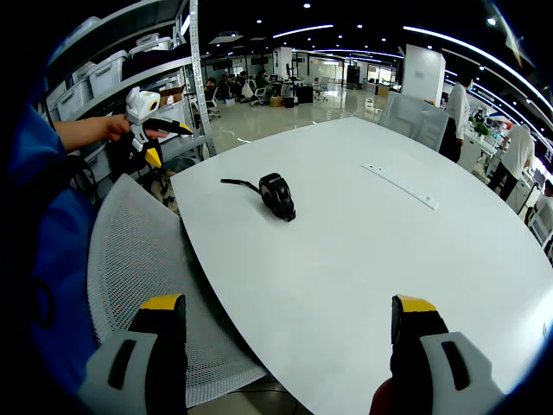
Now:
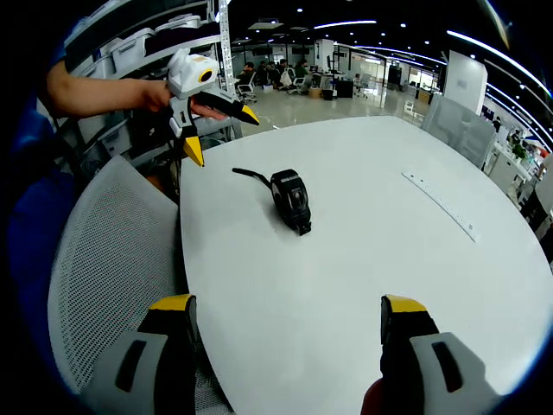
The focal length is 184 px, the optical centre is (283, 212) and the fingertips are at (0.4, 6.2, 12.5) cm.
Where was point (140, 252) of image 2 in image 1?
[157, 255]
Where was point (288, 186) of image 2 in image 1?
[275, 185]
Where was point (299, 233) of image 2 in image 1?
[287, 220]
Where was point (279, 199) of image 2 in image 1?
[269, 196]
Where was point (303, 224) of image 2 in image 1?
[289, 212]
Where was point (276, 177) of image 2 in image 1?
[264, 180]
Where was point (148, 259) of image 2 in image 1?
[167, 259]
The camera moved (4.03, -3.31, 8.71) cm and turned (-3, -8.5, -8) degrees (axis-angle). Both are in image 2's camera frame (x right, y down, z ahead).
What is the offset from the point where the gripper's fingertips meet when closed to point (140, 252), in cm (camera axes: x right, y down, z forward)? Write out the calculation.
Same point in image 1: (157, 255)
Lens distortion: too large to triangulate
Estimated depth ≈ 22.8 cm
Right of the camera ≈ -23.3 cm
Down from the camera ≈ 6.5 cm
From the fingertips = (right, down, depth) - fingertips = (-23.3, 6.5, 22.8) - (0.4, 6.2, 12.5) = (-23.7, 0.3, 10.3) cm
Is that point where the fingertips would close? no
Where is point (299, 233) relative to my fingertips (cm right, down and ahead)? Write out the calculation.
Same point in image 1: (287, 220)
Lens distortion: small
Without the rotation = (287, 220) rotated by (3, 8.5, 8) degrees = (314, 213)
Disparity in y = 213 - 233 = -20 px
Pixels from centre = 213 - 212 = 1 px
Depth = (focal length * move down - pixels from centre * move ahead) / disparity = (184 * (-3.31) - 1 * 8.71) / (-20) = (-609.04 - 8.71) / (-20) = -617.75 / (-20) = 30.9 cm
Right of the camera = (x - centre x) * depth / focal length = (299 - 283) * 30.9 / 184 = 2.7 cm
Down from the camera = (y - centre y) * depth / focal length = (233 - 212) * 30.9 / 184 = 3.5 cm
From the fingertips = (right, down, depth) - fingertips = (2.7, 3.5, 30.9) - (0.4, 6.2, 12.5) = (2.3, -2.7, 18.4) cm
Is that point where the fingertips would close? no
